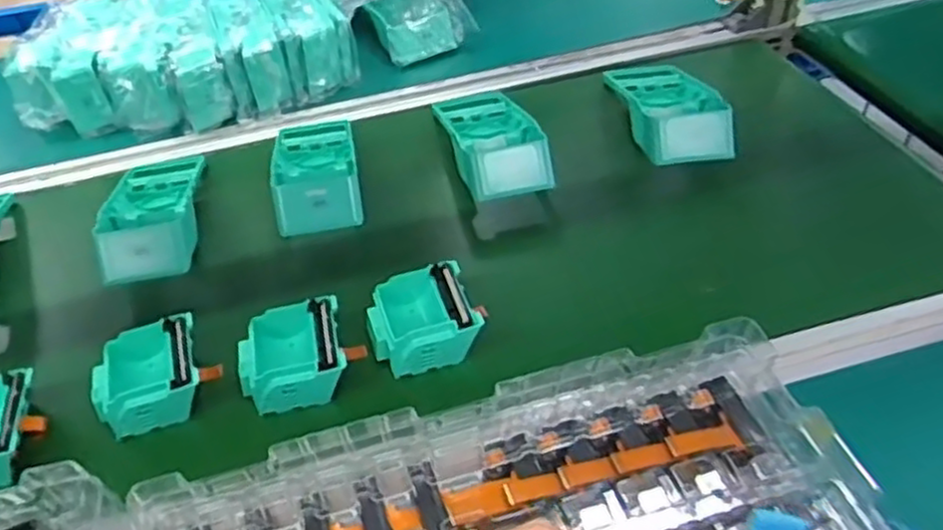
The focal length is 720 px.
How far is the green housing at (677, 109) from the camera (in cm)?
76.5
